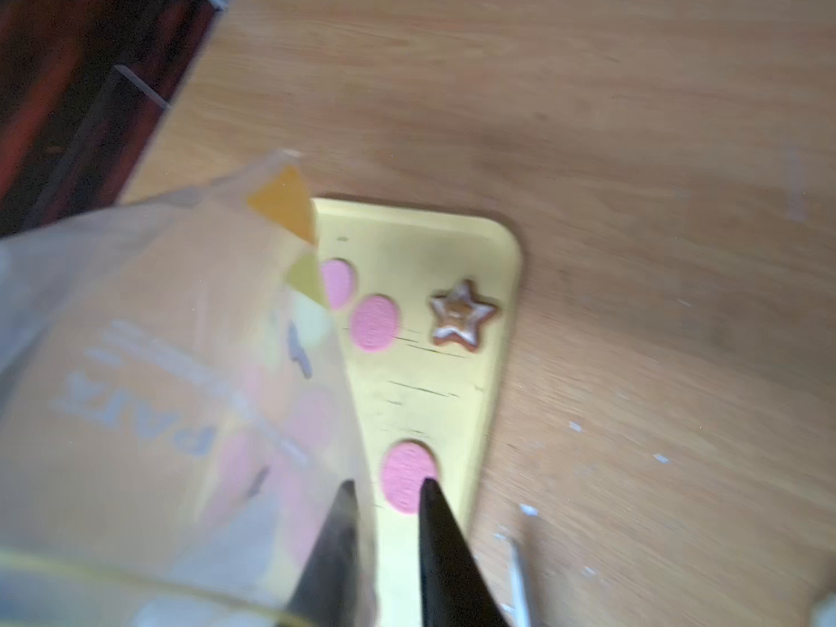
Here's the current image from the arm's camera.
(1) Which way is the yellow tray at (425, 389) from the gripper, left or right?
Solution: Right.
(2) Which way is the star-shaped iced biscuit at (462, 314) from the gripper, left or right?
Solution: Right.
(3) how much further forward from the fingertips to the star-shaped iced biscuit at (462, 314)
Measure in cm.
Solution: Approximately 18.1 cm.
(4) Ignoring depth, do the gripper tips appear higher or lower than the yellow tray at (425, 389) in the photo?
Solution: Lower.
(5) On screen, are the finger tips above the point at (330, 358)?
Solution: No.
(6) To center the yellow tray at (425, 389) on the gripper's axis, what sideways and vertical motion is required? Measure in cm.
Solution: Right 3.1 cm and down 10.2 cm.
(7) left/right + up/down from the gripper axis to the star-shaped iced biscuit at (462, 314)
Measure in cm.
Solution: Right 5.8 cm and down 5.7 cm.
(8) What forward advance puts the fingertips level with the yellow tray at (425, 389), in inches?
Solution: Approximately 6.1 in.
